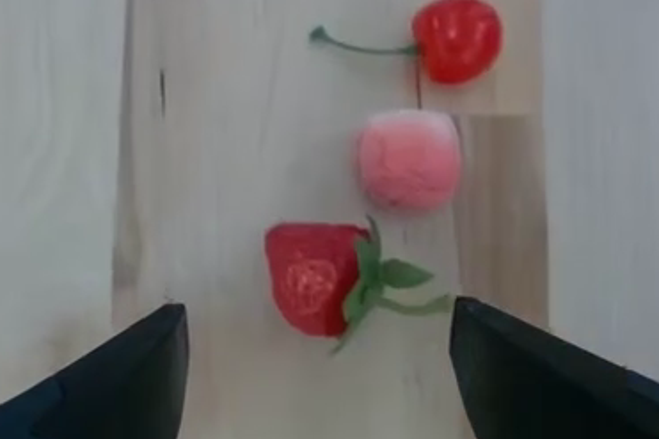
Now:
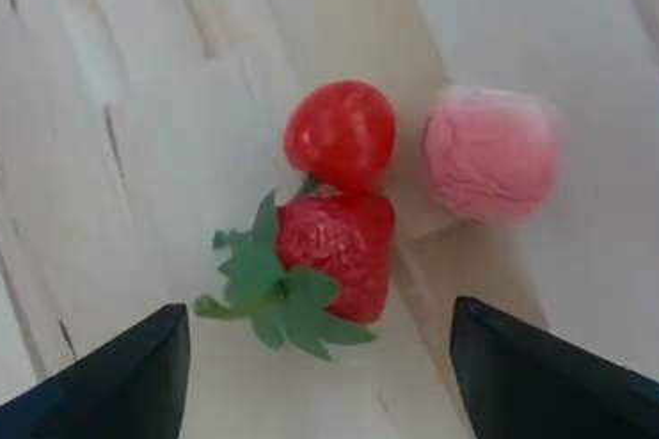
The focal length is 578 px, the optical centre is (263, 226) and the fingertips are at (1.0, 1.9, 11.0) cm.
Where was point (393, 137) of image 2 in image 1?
[497, 51]
